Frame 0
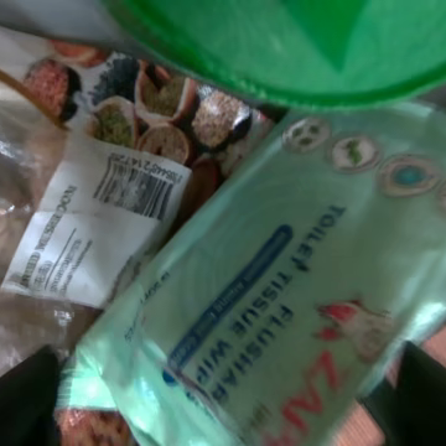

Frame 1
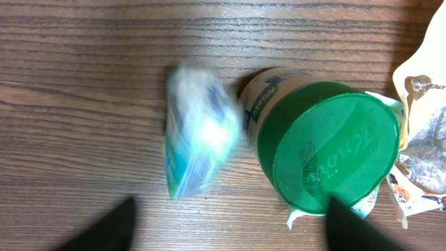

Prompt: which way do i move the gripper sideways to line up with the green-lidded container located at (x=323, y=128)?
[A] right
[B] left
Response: [A] right

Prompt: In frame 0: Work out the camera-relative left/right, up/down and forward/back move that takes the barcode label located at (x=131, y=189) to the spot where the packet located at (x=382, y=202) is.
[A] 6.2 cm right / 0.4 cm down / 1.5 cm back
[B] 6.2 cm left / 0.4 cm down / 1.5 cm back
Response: [A] 6.2 cm right / 0.4 cm down / 1.5 cm back

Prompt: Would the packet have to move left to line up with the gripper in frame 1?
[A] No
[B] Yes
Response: [A] No

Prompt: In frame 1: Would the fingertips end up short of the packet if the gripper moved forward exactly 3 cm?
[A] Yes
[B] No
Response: [A] Yes

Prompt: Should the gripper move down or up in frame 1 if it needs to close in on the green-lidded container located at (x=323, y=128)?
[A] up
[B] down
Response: [A] up

